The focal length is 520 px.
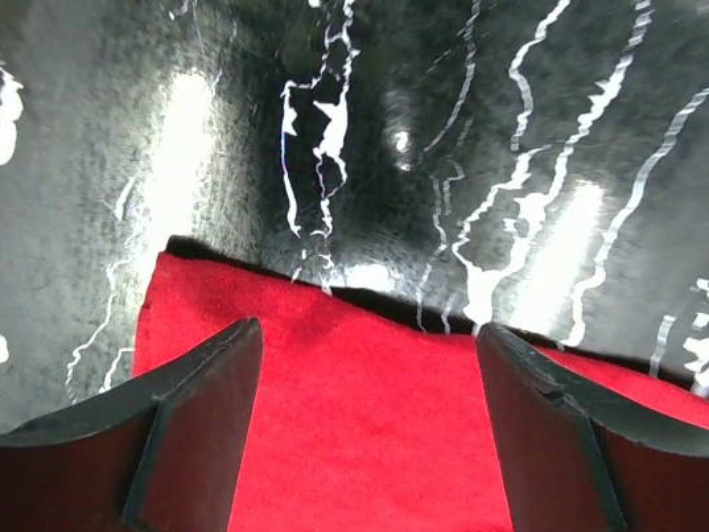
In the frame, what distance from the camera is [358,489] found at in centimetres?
20.5

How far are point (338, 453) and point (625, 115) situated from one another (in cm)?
15.2

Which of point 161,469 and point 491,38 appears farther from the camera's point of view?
point 491,38

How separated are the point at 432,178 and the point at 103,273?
0.340ft

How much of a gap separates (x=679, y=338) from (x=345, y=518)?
0.15 meters

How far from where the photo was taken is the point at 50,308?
6.45 inches

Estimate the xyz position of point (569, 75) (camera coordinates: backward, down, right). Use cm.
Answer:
(-13.8, -5.2, 5.9)

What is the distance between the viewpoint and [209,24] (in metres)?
0.13

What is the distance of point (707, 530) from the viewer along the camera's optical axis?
0.05 m

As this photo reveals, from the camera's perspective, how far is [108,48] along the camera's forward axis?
0.13 m

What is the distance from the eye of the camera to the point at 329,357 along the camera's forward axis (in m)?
0.17

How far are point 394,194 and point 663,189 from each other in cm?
8.4

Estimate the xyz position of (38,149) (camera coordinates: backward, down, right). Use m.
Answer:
(-0.142, -0.031, -0.085)

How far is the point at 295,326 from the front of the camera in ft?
0.55

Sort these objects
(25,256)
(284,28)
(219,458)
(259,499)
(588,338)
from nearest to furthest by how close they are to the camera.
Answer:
1. (219,458)
2. (284,28)
3. (25,256)
4. (588,338)
5. (259,499)

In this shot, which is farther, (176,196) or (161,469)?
(176,196)

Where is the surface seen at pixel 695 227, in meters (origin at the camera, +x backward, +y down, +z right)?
(-0.161, -0.012, 0.111)

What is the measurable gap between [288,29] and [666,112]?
0.357 ft

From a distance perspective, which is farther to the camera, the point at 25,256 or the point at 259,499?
the point at 259,499

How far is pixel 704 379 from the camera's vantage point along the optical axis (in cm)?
19.1

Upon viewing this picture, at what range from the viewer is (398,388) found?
0.595 ft

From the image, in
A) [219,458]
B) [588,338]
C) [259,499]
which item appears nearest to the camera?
[219,458]

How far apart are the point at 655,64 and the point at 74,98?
0.515 feet
